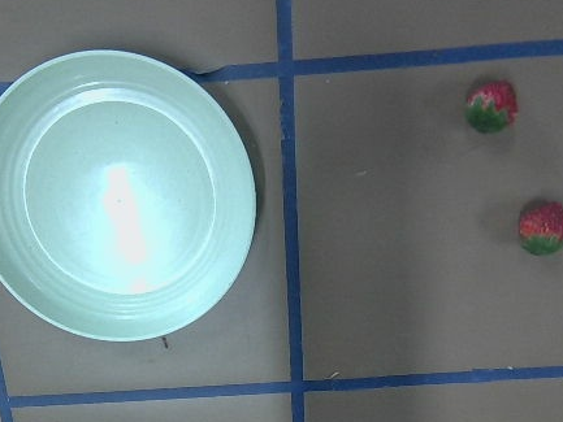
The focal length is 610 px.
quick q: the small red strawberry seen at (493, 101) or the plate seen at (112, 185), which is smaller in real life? the small red strawberry
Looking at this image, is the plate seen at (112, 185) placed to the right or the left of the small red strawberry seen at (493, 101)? left
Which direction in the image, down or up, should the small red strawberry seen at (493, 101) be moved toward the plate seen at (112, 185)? down
